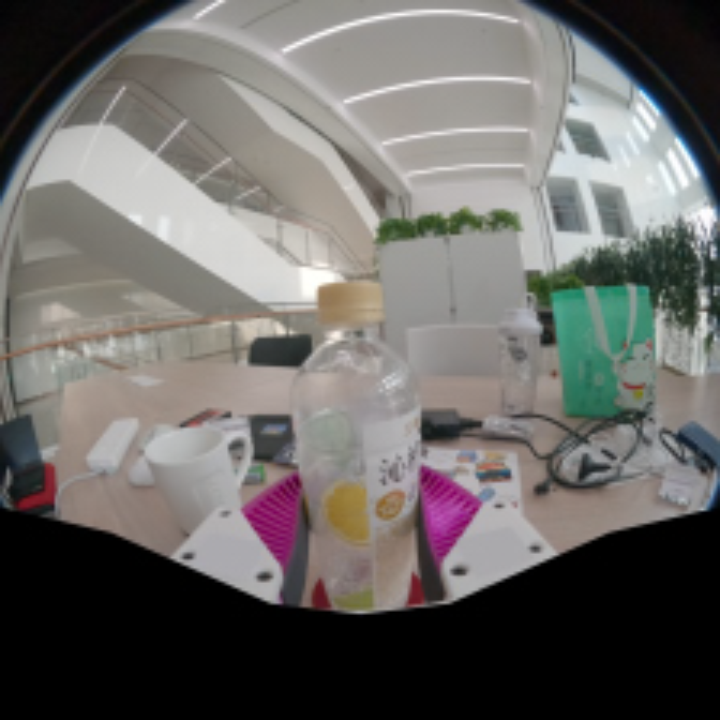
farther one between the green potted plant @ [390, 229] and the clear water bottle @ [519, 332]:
the green potted plant
